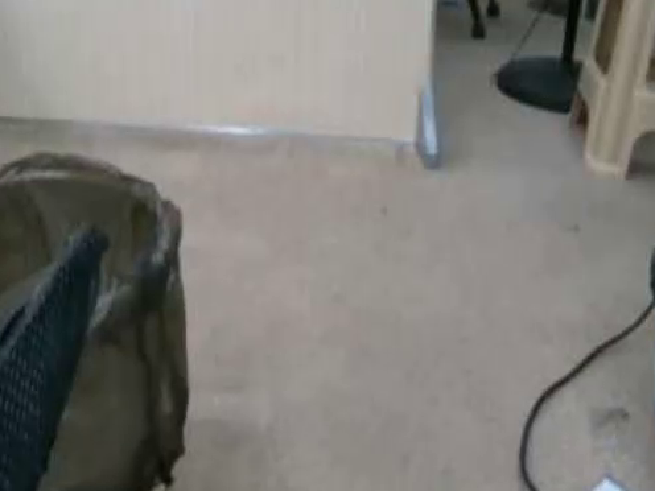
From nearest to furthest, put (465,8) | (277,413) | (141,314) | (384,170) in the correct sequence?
(141,314) < (277,413) < (384,170) < (465,8)

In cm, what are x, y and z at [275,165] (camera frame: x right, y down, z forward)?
(-11.0, -12.6, 138.6)

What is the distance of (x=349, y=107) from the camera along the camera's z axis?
1517 millimetres

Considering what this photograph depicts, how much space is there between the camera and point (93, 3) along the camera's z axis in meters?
1.460

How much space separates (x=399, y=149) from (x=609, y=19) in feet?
1.920

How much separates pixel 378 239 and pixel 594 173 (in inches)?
23.76

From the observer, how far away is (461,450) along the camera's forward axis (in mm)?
739

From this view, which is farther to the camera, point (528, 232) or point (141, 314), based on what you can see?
point (528, 232)

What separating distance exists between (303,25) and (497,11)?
169.4 centimetres

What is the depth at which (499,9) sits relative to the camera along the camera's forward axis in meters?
2.954

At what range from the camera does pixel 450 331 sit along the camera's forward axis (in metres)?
0.931

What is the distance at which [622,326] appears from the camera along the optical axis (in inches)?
37.77

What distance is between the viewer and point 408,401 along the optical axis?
803mm

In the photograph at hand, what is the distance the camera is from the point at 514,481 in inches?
27.70

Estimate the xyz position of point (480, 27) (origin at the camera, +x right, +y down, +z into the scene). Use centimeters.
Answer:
(58.0, -62.1, 247.4)

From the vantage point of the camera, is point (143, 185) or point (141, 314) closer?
point (141, 314)

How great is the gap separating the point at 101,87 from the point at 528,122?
107.2 cm

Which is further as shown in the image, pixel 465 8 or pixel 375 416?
pixel 465 8

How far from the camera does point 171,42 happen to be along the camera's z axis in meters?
1.482

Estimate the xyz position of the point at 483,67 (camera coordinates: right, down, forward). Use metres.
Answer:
(0.512, -0.434, 2.129)

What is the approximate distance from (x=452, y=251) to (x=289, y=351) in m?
0.373

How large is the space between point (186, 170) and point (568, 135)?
952mm

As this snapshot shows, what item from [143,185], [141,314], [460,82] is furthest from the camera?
[460,82]
